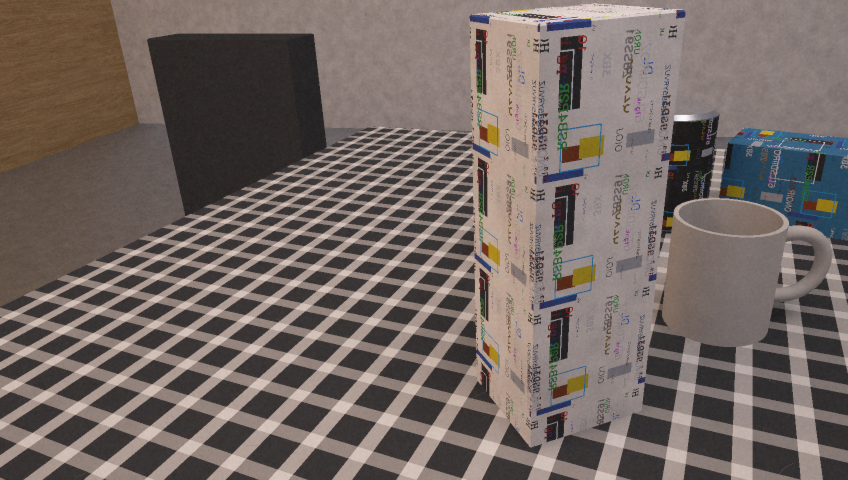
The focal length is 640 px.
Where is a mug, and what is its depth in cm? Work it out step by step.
Position in the image: (732, 269)
Edges: (667, 265), (819, 283)
Size in pixels = sqrt((819 - 667)^2 + (283 - 265)^2) = 153 px
Physical size: about 10.3 cm
Distance from the camera = focal length * physical size / size in pixels = 640 * 10.3 / 153 = 43.1 cm
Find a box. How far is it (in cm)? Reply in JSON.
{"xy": [569, 206], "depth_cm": 29.1}
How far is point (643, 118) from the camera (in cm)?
28.8
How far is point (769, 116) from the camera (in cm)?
339.1
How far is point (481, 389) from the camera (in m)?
0.389
